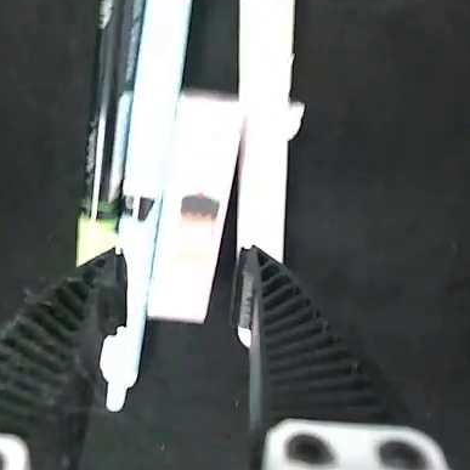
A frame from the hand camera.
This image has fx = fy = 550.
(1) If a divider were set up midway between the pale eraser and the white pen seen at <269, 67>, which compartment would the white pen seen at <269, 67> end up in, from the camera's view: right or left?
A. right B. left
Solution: A
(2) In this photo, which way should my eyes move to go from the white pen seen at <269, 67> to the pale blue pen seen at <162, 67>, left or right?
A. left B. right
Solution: A
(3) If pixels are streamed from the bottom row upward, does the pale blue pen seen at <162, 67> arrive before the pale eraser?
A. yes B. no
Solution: B
